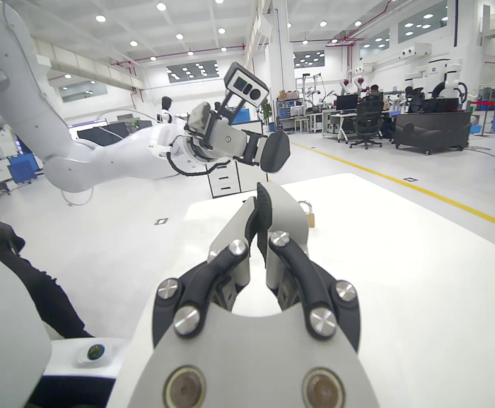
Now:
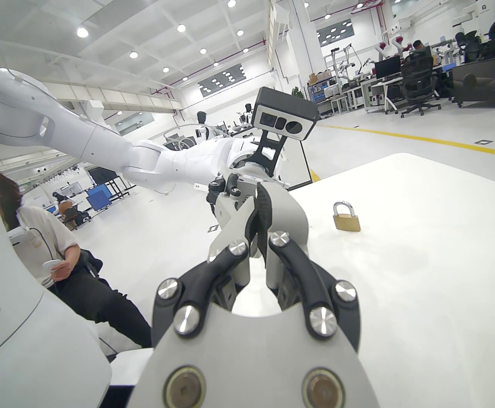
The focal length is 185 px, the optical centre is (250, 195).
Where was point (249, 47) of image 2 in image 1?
[227, 47]
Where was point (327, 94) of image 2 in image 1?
[292, 113]
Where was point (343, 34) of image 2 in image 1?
[315, 63]
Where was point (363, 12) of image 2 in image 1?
[336, 48]
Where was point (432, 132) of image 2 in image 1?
[371, 164]
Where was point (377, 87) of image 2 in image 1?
[335, 118]
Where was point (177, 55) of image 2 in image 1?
[152, 32]
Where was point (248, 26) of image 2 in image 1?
[230, 26]
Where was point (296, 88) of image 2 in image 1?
[266, 100]
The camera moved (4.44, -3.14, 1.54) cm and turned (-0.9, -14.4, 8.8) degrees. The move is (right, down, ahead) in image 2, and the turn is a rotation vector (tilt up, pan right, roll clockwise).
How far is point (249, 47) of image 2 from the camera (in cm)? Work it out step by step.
Match in image 1: (227, 47)
Lens distortion: too large to triangulate
Depth by eye ≈ 633.1 cm
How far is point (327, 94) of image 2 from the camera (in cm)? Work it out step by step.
Match in image 1: (292, 113)
Lens distortion: small
With the camera's turn undone = (292, 113) rotated by (0.9, 14.4, -8.8) degrees = (330, 92)
Parallax in x = 330 - 327 = 3 px, too small to triangulate
Depth by eye ≈ 577.8 cm
